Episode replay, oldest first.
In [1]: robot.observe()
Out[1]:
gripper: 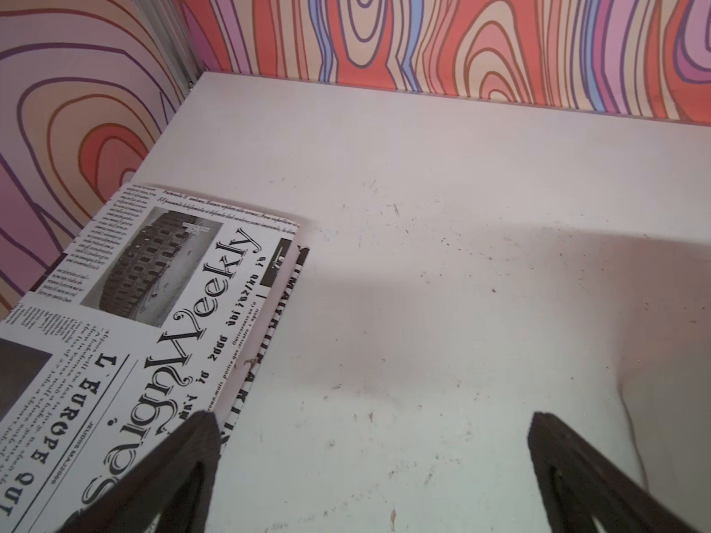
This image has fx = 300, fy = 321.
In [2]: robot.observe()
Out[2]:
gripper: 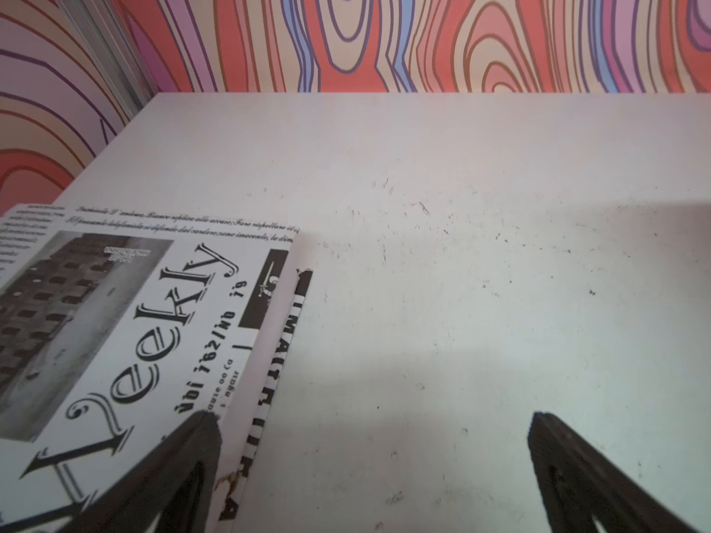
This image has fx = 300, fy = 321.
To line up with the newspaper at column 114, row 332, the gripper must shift left.
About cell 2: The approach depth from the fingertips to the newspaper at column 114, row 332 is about forty-two millimetres.
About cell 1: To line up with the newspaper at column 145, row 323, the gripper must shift left.
